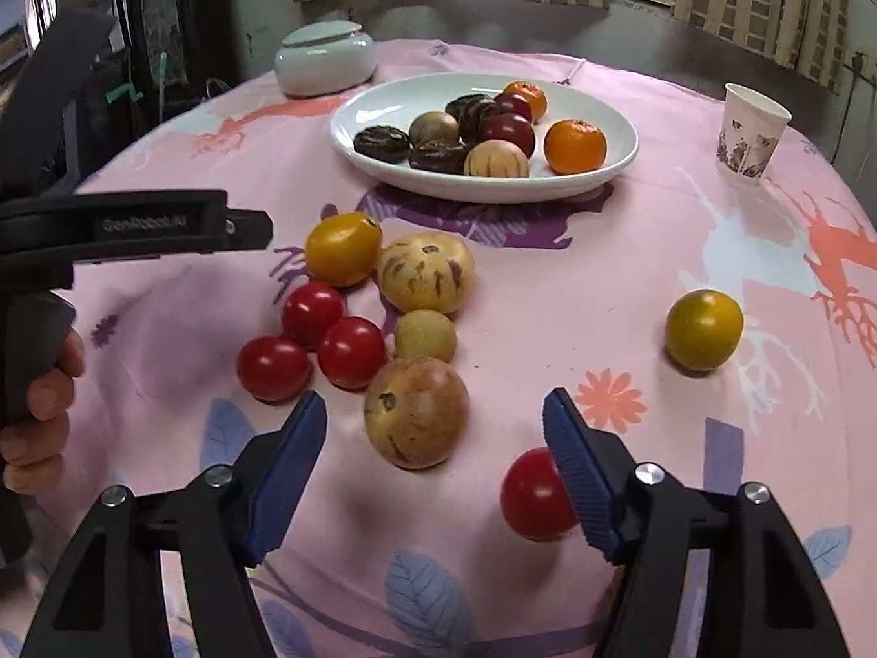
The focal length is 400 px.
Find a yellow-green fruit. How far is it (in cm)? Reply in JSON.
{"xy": [421, 331], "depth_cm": 16.2}
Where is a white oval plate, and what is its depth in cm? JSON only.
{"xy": [392, 103], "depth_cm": 36.2}
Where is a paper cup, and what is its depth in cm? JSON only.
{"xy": [755, 121], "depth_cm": 23.8}
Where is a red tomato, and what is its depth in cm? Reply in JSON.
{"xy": [536, 503], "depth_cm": 11.0}
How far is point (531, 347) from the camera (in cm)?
17.9
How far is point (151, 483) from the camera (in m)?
0.128
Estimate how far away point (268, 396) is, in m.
0.153
